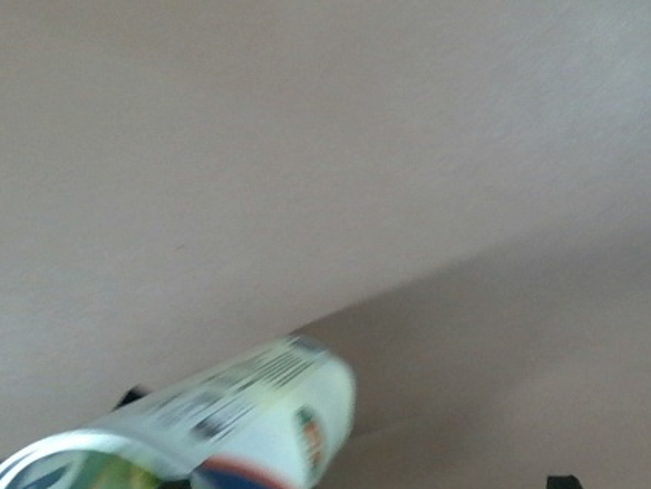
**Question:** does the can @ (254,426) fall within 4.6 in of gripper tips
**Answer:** Yes.

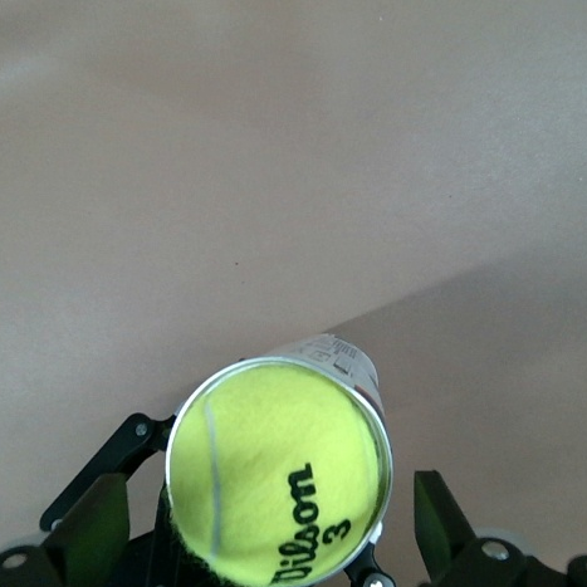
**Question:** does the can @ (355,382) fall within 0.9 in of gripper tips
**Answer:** No.

